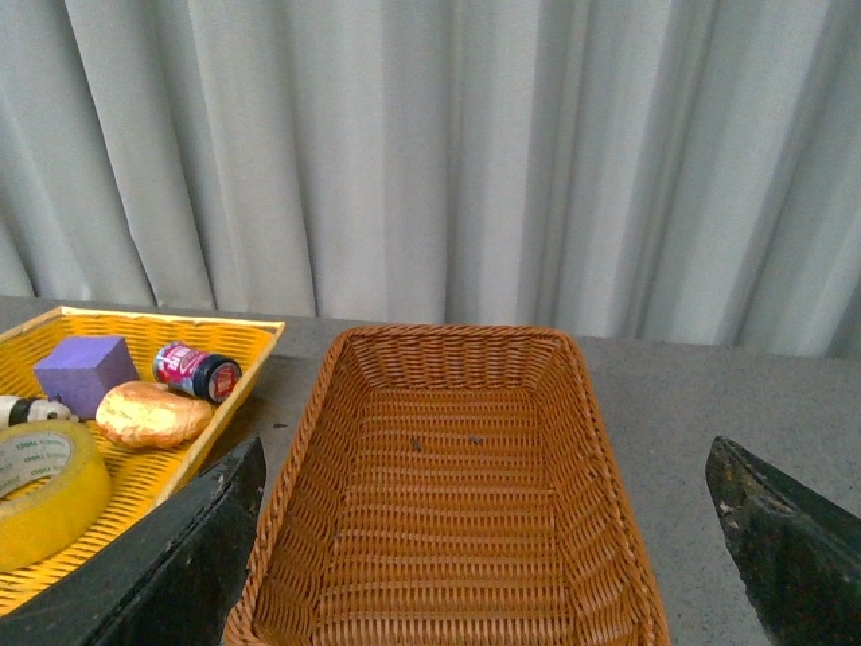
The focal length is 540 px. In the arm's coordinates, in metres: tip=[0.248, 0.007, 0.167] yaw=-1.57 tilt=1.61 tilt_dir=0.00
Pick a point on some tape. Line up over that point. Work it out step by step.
Tape: pixel (46, 518)
Where the gripper would land: below the picture
Gap right in the picture ~ -0.284 m
Gap up in the picture ~ 0.188 m
Picture right, in the arm's axes = (cos(yaw), sin(yaw)) = (cos(-1.57), sin(-1.57)) = (0.001, -1.000)
Picture up, in the arm's axes = (-sin(yaw), cos(yaw)) = (1.000, 0.001)
Move = gap right * picture right + gap up * picture up = -0.284 * (0.001, -1.000) + 0.188 * (1.000, 0.001) = (0.188, 0.284) m
New position = tip + move = (0.248, 0.007) + (0.188, 0.284) = (0.436, 0.291) m
Length of the move = sqrt(0.188**2 + 0.284**2) = 0.341 m
Lined up to begin with (within 0.02 m)? 0.341 >= 0.02, so no
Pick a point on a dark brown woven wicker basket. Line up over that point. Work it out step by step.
Dark brown woven wicker basket: pixel (450, 508)
Where the gripper would land: below the picture
Gap right in the picture ~ -0.001 m
Gap up in the picture ~ 0.223 m
Picture right, in the arm's axes = (cos(yaw), sin(yaw)) = (cos(-1.57), sin(-1.57)) = (0.001, -1.000)
Picture up, in the arm's axes = (-sin(yaw), cos(yaw)) = (1.000, 0.001)
Move = gap right * picture right + gap up * picture up = -0.001 * (0.001, -1.000) + 0.223 * (1.000, 0.001) = (0.223, 0.001) m
New position = tip + move = (0.248, 0.007) + (0.223, 0.001) = (0.471, 0.008) m
Length of the move = sqrt(0.223**2 + 0.001**2) = 0.223 m
Lined up to begin with (within 0.02 m)? 0.223 >= 0.02, so no
